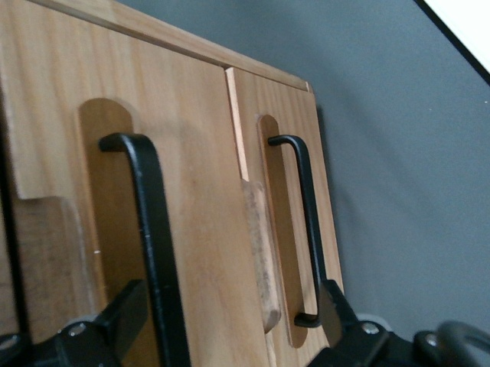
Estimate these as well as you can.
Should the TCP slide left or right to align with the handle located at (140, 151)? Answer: left
